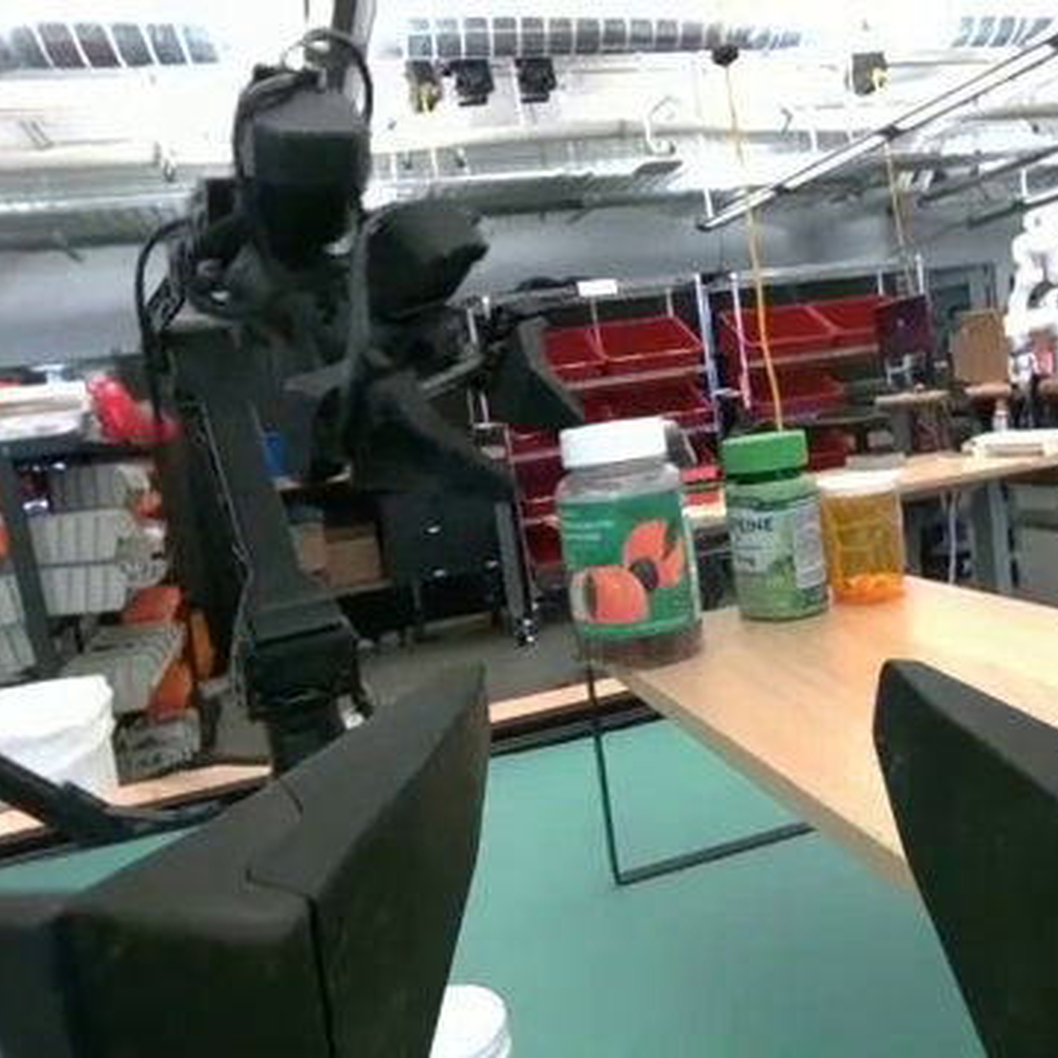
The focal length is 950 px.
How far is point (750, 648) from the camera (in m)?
0.456
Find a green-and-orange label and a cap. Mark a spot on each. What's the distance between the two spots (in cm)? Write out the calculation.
Green-and-orange label: at (627, 542), depth: about 46.1 cm
Cap: at (633, 439), depth: about 46.6 cm
Gap across the image: about 5.0 cm
Depth gap = 46.6 - 46.1 = 0.5 cm
Straight-line distance = sqrt(gap across the image^2 + depth gap^2) = sqrt(5.0^2 + 0.5^2) = 5.0 cm
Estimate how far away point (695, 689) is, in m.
0.408
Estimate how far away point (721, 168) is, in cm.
510.4
